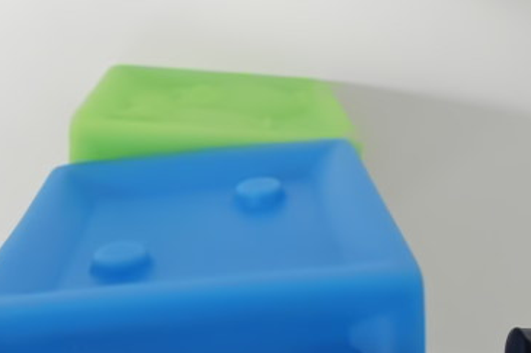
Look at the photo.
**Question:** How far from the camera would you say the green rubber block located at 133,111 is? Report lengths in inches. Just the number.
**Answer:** 5.6

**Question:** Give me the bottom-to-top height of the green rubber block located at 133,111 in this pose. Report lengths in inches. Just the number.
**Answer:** 2.0

